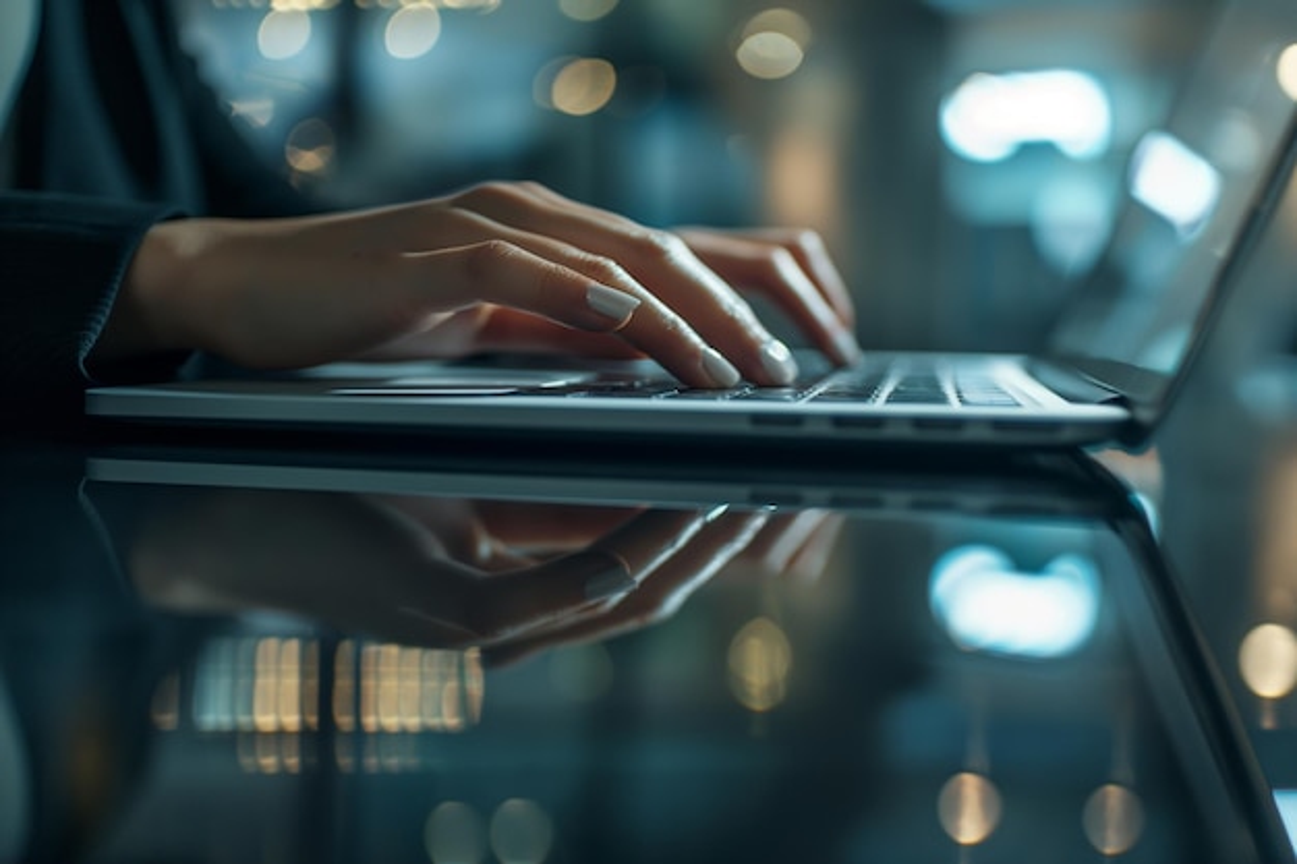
Query: How far are the laptop keyboard seen at (827, 390) and point (376, 307) from each other?
1) 7.7 in
2) 1.0 in
3) 3.9 in
4) 2.0 in
Result: 3
Query: How far off is the laptop keyboard from whoever took this picture?
1) 14.9 in
2) 25.1 in
Result: 1
Query: Would you say point (376, 307) or point (813, 425) is farther from the camera?
1) point (813, 425)
2) point (376, 307)
Result: 2
Query: Report the depth value at point (276, 328).
1) 15.7 in
2) 9.1 in
Result: 1
Query: At what distance from the camera does point (577, 268) appear?
1) 24.9 in
2) 40.6 in
3) 66.3 in
4) 15.2 in
Result: 4
Query: distance from point (813, 425) to point (577, 268)?
1) 5.8 in
2) 2.0 in
3) 3.4 in
4) 1.2 in
Result: 3
